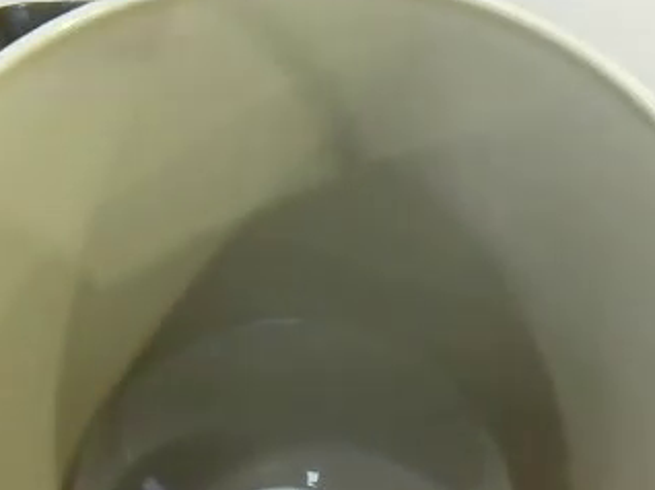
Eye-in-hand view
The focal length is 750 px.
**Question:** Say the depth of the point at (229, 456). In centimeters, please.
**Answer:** The point at (229, 456) sits about 15.2 cm away.

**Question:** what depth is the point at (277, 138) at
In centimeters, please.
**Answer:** Somewhere near 12.5 cm.

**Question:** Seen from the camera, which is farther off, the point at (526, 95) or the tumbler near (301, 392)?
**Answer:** the tumbler near (301, 392)

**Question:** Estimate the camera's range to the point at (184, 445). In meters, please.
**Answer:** Somewhere near 0.148 m.

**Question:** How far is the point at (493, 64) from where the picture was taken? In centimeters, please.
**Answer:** 11.1 cm, roughly.

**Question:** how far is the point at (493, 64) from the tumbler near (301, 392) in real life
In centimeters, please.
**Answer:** The distance is about 7.8 cm.

